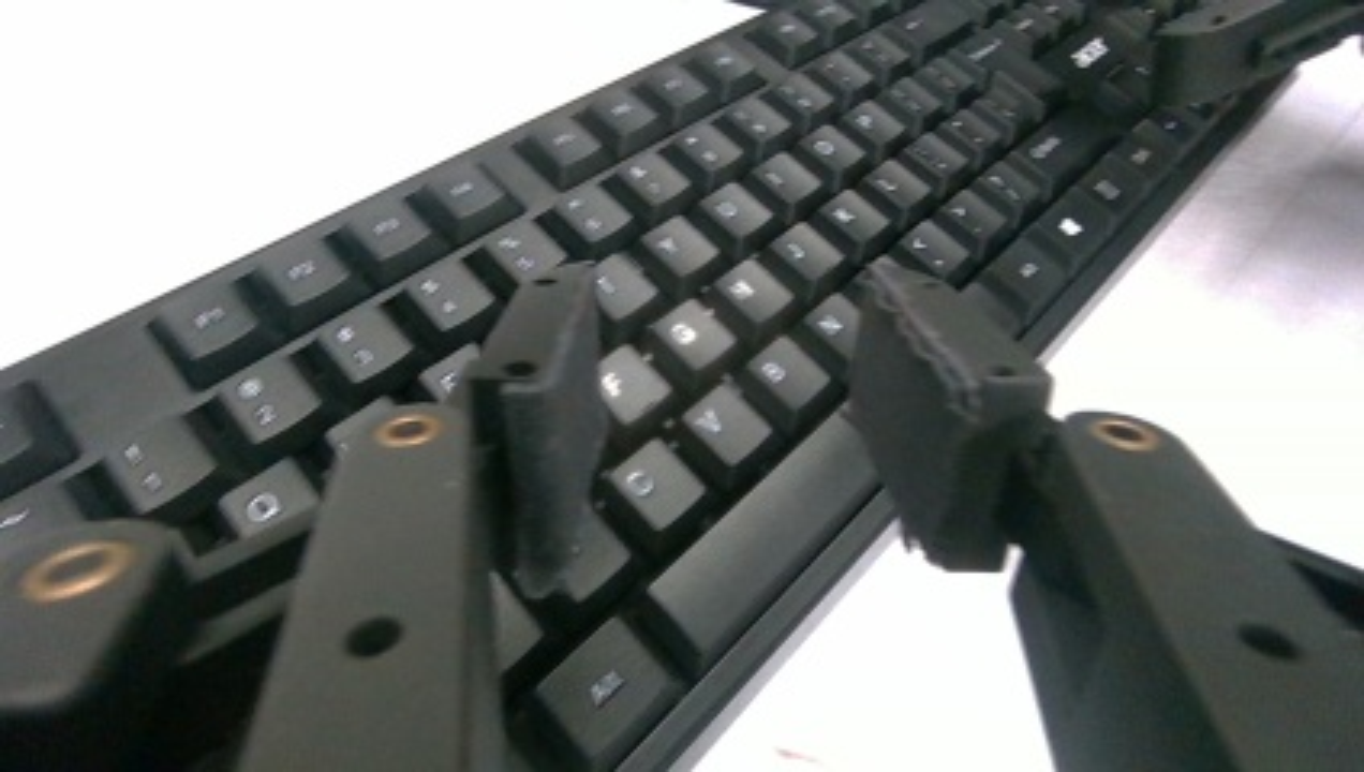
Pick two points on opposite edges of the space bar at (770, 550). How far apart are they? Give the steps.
Real size ≈ 1.6 cm
Opposite edges: (731, 511), (795, 574)
Size in the image = √((795 − 731)² + (574 − 511)²) = 90 px
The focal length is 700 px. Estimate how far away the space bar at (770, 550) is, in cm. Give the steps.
Depth = focal length × real size / size in the image = 700 × 1.6 / 90 = 12.4 cm
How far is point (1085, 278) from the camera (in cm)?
18.2
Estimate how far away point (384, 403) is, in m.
0.127
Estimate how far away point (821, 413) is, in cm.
14.8
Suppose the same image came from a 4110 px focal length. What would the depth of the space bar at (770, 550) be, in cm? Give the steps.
Depth = focal length × real size / size in the image = 4110 × 1.6 / 90 = 73.1 cm
